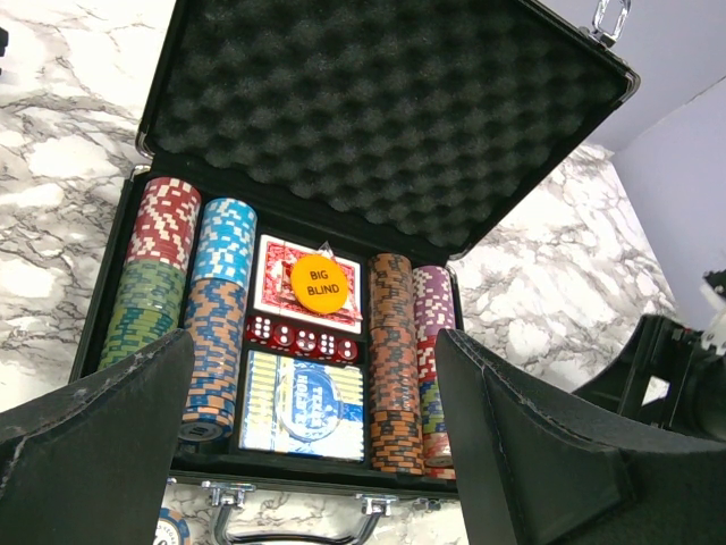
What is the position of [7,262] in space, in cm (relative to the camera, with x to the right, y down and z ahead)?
(-22.5, -0.6, 29.8)

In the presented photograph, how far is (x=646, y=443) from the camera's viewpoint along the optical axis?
0.064 meters

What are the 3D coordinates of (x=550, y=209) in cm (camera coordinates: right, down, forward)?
(26.4, -8.9, 70.4)

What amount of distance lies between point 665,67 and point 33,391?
899 mm

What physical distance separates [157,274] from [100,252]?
67 mm

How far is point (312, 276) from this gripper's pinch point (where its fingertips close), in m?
0.232

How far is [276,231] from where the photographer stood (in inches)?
15.38

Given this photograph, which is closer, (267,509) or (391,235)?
(267,509)

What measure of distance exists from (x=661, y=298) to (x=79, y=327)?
2.572 feet

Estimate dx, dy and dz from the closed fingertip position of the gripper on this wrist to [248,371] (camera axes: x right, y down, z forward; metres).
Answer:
(-0.062, 0.046, 0.177)

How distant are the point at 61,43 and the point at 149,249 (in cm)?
22.3

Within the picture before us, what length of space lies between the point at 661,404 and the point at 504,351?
5.71 inches

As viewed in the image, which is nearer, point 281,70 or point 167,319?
point 167,319

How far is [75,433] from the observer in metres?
0.077

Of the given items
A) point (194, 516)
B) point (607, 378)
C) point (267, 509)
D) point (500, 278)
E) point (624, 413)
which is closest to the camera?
point (194, 516)

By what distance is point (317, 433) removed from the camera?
329 mm

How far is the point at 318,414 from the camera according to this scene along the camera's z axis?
1.101ft

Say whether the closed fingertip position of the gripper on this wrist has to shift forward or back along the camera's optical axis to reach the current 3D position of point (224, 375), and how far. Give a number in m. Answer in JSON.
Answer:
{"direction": "forward", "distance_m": 0.146}

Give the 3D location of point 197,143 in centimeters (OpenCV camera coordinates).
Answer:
(-12.0, -9.4, 35.2)

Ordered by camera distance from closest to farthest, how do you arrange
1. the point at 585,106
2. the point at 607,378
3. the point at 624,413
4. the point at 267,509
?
1. the point at 267,509
2. the point at 585,106
3. the point at 624,413
4. the point at 607,378

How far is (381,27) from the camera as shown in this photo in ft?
1.010

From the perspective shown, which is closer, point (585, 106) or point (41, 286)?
point (41, 286)

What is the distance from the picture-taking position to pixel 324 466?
30.9cm

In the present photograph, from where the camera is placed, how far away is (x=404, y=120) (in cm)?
36.2

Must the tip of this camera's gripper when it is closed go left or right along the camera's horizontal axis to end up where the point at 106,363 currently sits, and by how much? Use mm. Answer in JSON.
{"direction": "left", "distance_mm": 131}

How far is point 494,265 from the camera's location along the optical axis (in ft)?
1.877
